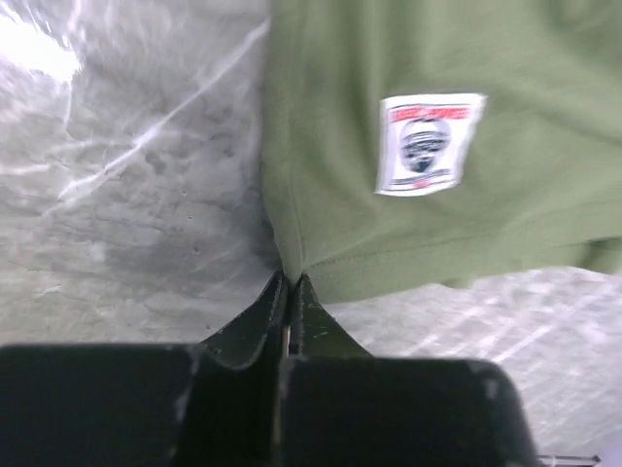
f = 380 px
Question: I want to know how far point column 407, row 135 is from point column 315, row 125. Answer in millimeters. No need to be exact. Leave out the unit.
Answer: 37

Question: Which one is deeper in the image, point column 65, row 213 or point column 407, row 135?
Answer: point column 407, row 135

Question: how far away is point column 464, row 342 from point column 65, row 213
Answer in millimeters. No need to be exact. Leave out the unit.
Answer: 244

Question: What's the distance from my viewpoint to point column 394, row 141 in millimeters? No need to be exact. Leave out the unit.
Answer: 147

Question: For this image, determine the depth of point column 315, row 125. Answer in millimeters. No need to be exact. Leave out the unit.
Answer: 136

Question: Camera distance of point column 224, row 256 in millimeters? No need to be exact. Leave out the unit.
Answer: 156

